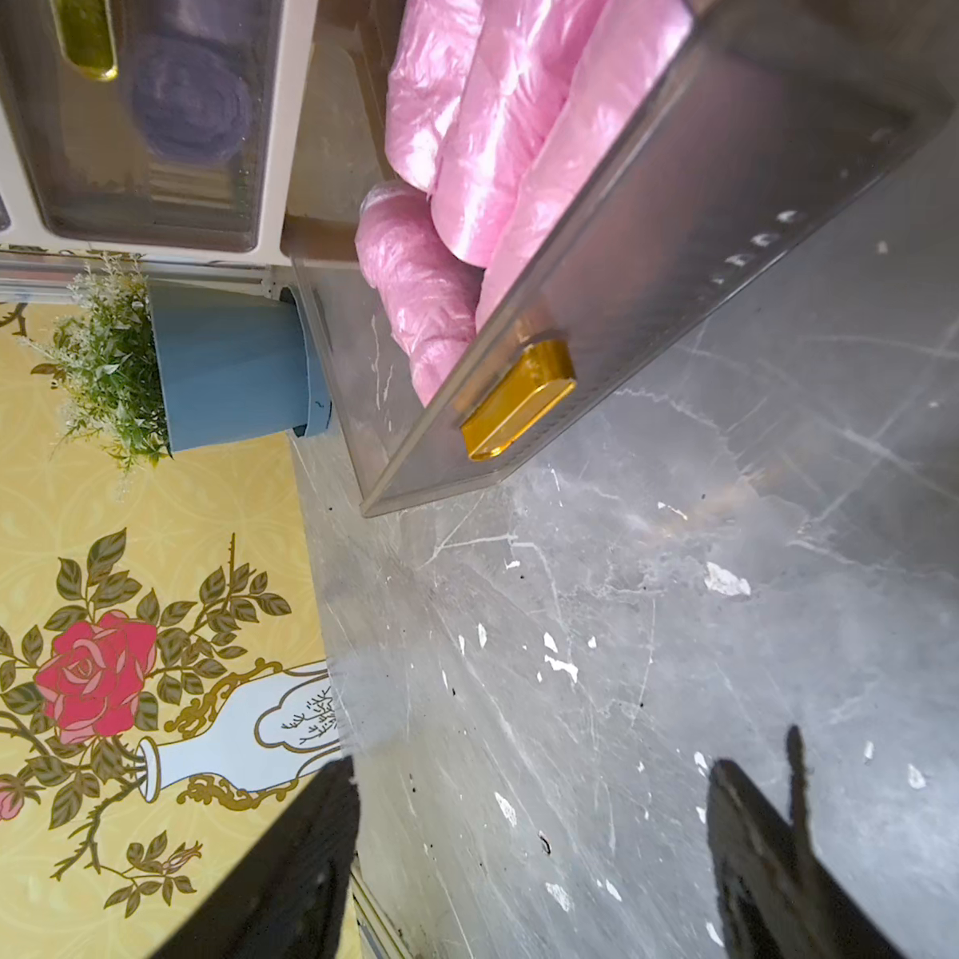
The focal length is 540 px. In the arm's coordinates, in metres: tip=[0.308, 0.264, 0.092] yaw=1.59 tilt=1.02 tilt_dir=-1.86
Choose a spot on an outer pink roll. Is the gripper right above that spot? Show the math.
Outer pink roll: pixel (535, 34)
Where the gripper would land: (800, 653)
Offset right in the picture ≈ -0.046 m
Offset up in the picture ≈ 0.138 m
Picture right, in the arm's axes = (cos(yaw), sin(yaw)) = (cos(1.59), sin(1.59)) = (-0.019, 1.000)
Picture up, in the arm's axes = (-sin(yaw), cos(yaw)) = (-1.000, -0.019)
Move = offset right * picture right + offset up * picture up = -0.046 * (-0.019, 1.000) + 0.138 * (-1.000, -0.019) = (-0.137, -0.049) m
Goal = tip + move = (0.308, 0.264) + (-0.137, -0.049) = (0.171, 0.215) m
Length of the move = sqrt((-0.137)^2 + (-0.049)^2) = 0.145 m
Lined up (within 0.02 m)? 0.145 >= 0.02, so no
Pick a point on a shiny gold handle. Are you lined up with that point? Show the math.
Shiny gold handle: pixel (535, 384)
Where the gripper would land: (800, 653)
Offset right in the picture ≈ -0.040 m
Offset up in the picture ≈ 0.065 m
Picture right, in the arm's axes = (cos(yaw), sin(yaw)) = (cos(1.59), sin(1.59)) = (-0.019, 1.000)
Picture up, in the arm's axes = (-sin(yaw), cos(yaw)) = (-1.000, -0.019)
Move = offset right * picture right + offset up * picture up = -0.040 * (-0.019, 1.000) + 0.065 * (-1.000, -0.019) = (-0.064, -0.041) m
Goal = tip + move = (0.308, 0.264) + (-0.064, -0.041) = (0.244, 0.223) m
Length of the move = sqrt((-0.064)^2 + (-0.041)^2) = 0.076 m
Lined up (within 0.02 m)? 0.076 >= 0.02, so no
